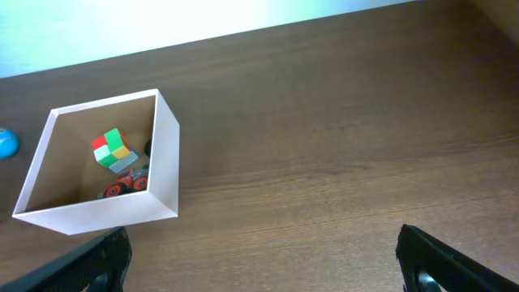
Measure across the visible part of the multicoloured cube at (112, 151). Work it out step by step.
Real size ≈ 5.6 cm
Endpoints: (97, 162), (126, 142)
Size in the image = sqrt((126 - 97)^2 + (162 - 142)^2) = 35 px
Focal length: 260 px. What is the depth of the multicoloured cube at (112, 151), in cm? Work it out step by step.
Depth = focal length * real size / size in the image = 260 * 5.6 / 35 = 41.6 cm
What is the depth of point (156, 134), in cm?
39.2
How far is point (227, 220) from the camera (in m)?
0.407
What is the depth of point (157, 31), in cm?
63.4
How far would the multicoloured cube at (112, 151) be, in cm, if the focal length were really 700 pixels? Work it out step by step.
Depth = focal length * real size / size in the image = 700 * 5.6 / 35 = 112.0 cm
